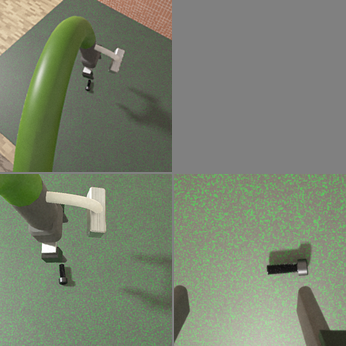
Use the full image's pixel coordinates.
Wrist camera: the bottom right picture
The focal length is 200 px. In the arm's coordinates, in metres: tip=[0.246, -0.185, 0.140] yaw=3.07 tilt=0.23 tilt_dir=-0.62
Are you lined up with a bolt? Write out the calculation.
Bolt: at (289, 268)
Spot straight below the gripper: (267, 256)
Error right in the picture ~ 0.028 m
Error up in the picture ~ -0.008 m
Picture right, in the arm's axes = (cos(yaw), sin(yaw)) = (cos(3.07), sin(3.07)) = (-0.997, 0.072)
Picture up, in the arm's axes = (-sin(yaw), cos(yaw)) = (-0.072, -0.997)
Move = error right * picture right + error up * picture up = 0.028 * (-0.997, 0.072) + (-0.008) * (-0.072, -0.997) = (-0.027, 0.010) m
Target = tip + move = (0.246, -0.185) + (-0.027, 0.010) = (0.219, -0.175) m
Distance to move = sqrt((-0.027)**2 + 0.010**2) = 0.029 m
Lined up (within 0.02 m)? 0.029 >= 0.02, so no
